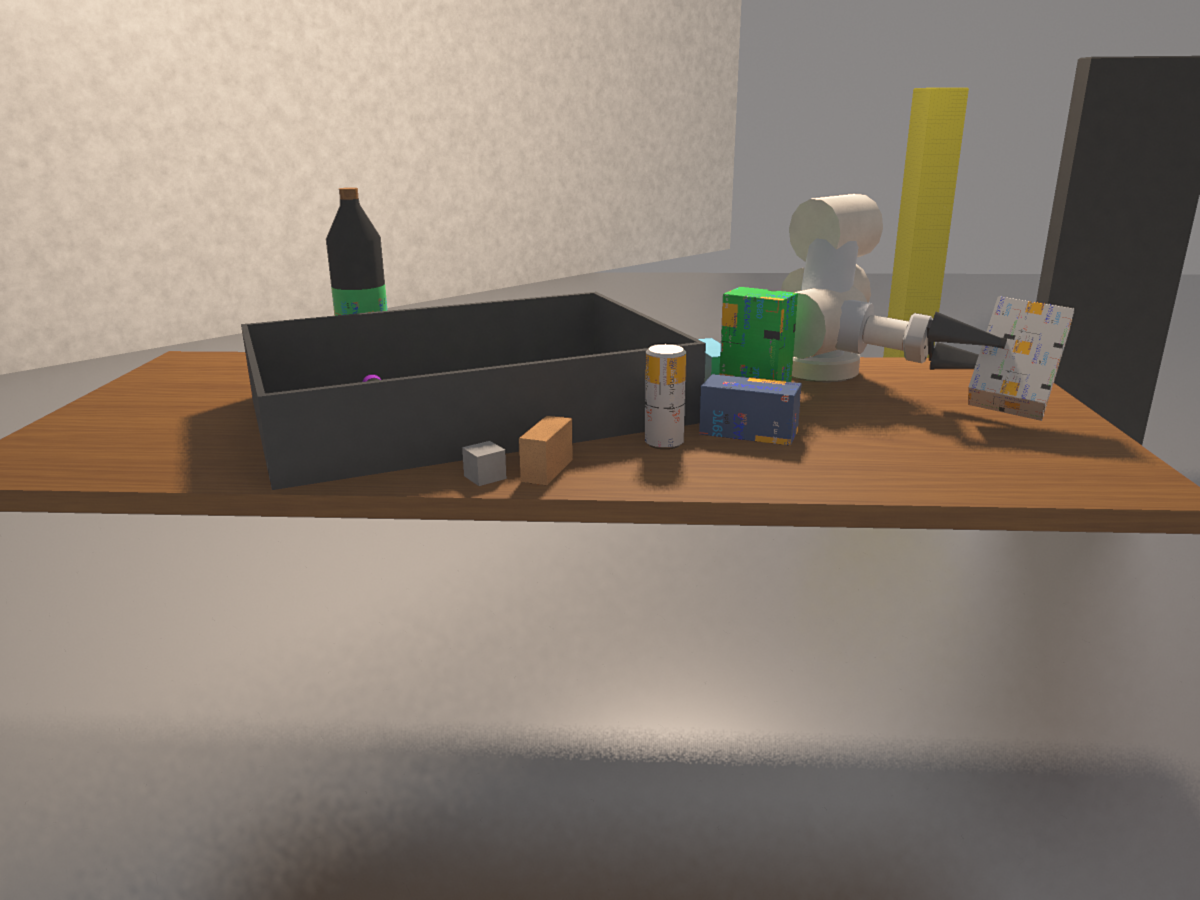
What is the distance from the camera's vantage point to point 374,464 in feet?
3.737

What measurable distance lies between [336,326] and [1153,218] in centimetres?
208.8

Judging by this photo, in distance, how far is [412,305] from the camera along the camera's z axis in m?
4.959

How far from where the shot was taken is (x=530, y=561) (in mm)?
2208

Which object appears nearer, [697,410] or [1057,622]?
[697,410]

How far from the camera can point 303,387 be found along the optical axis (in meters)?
1.459

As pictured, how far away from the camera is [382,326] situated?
147.7cm

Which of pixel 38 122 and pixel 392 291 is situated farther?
pixel 392 291

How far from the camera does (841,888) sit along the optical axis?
50.82 inches

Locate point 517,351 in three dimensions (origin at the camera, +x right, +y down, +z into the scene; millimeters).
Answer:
(-146, -174, 1585)

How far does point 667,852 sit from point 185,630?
1.168 m

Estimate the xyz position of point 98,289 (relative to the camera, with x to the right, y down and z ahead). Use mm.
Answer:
(-2185, -699, 3915)

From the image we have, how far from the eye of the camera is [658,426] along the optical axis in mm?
1203

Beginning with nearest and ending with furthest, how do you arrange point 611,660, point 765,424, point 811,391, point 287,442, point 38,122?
point 287,442
point 765,424
point 811,391
point 611,660
point 38,122

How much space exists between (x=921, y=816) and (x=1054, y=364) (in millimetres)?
730

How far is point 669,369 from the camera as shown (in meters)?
1.173

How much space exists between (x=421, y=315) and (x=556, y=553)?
0.912 metres

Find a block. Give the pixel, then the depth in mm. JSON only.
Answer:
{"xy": [484, 463], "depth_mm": 1101}
